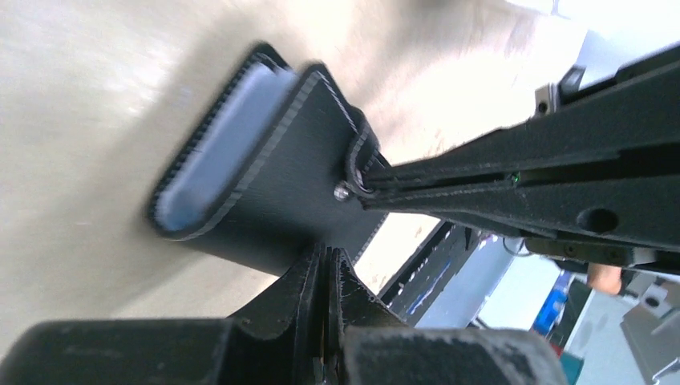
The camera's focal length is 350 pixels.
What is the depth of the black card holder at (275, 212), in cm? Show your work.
True span ≈ 7.0 cm
Edges: (231, 260), (342, 95)
Span in the image = √((342 − 231)² + (260 − 95)²) = 199 px
Depth = focal length × true span ÷ span in the image = 350 × 7.0 ÷ 199 = 12.3 cm
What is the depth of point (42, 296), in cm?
10.0
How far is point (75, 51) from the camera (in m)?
0.083
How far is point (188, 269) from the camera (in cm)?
13.7
